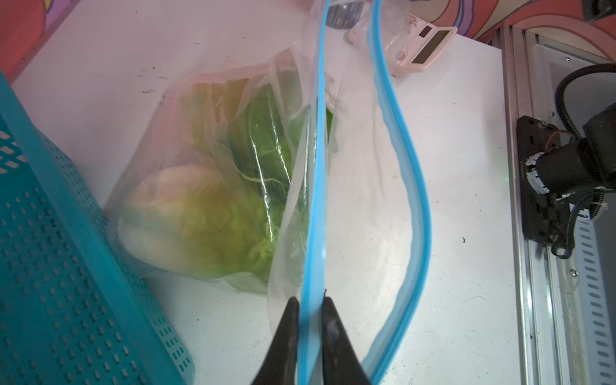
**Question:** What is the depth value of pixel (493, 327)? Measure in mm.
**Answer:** It's roughly 271 millimeters from the lens.

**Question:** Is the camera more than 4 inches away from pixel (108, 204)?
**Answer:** Yes.

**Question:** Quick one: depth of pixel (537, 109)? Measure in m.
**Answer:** About 0.384 meters.

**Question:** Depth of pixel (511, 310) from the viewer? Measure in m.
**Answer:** Approximately 0.280 meters.

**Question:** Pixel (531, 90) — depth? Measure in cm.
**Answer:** Somewhere near 39.5 centimeters.

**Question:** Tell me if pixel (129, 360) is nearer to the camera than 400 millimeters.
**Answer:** Yes.

